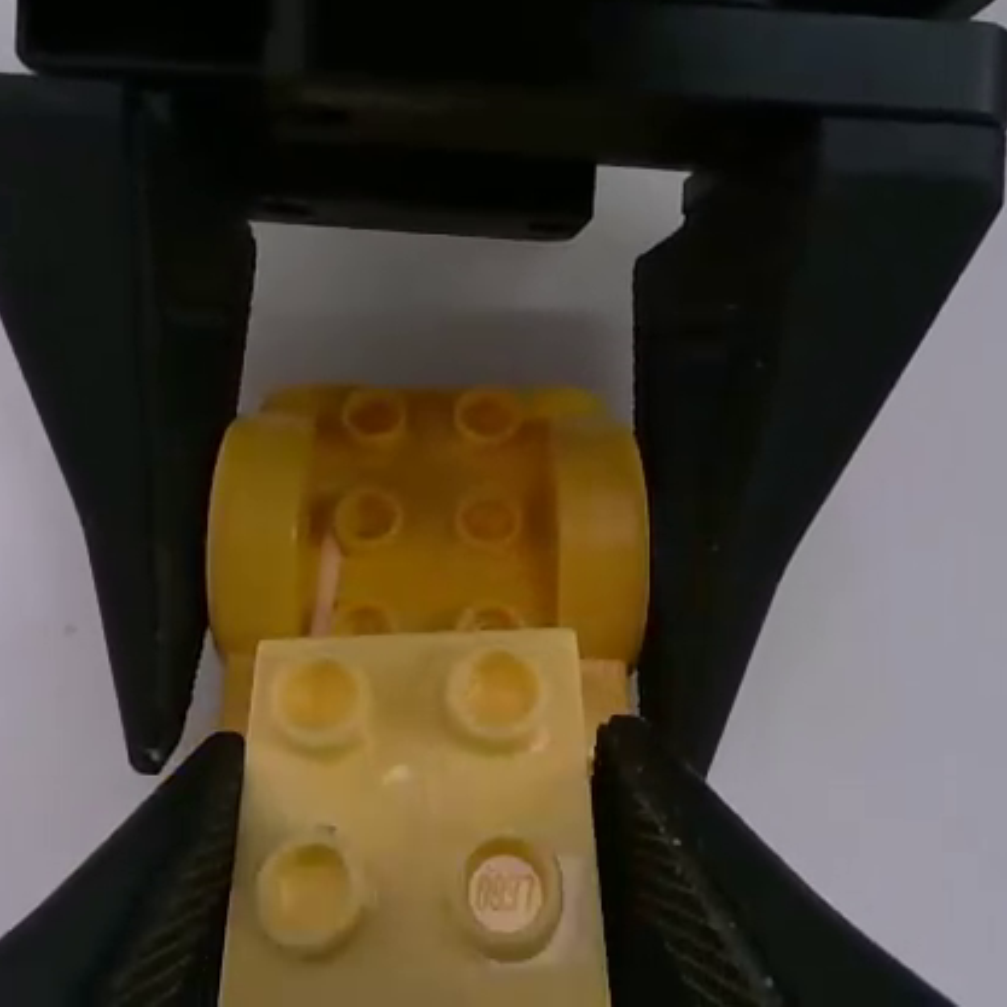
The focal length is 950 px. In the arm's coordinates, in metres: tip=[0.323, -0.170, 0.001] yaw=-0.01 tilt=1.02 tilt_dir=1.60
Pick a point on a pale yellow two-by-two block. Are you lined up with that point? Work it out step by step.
Pale yellow two-by-two block: at (411, 827)
Where the gripper would land if it went straight down: (424, 778)
Offset right in the image: about -0.001 m
Offset up in the image: about -0.005 m
Image right, in the arm's axes = (cos(yaw), sin(yaw)) = (cos(-0.01), sin(-0.01)) = (1.000, -0.010)
Image up, in the arm's axes = (-sin(yaw), cos(yaw)) = (0.010, 1.000)
Move = offset right * image right + offset up * image up = -0.001 * (1.000, -0.010) + (-0.005) * (0.010, 1.000) = (-0.001, -0.005) m
Goal = tip + move = (0.323, -0.170) + (-0.001, -0.005) = (0.322, -0.175) m
Length of the move = sqrt((-0.001)^2 + (-0.005)^2) = 0.005 m
Lined up (within 0.02 m)? 0.005 < 0.02, so yes
